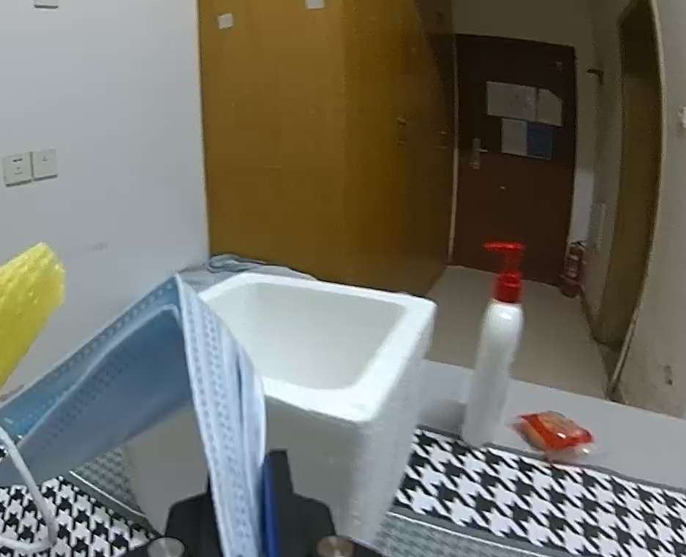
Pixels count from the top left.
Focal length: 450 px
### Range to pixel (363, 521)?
Looks like 8.8 inches.

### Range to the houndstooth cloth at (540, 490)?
Looks like 14.0 inches.

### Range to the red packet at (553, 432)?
Looks like 16.1 inches.

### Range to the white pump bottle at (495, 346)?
Looks like 15.4 inches.

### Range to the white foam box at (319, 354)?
Looks like 14.4 inches.

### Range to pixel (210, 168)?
Looks like 65.4 inches.

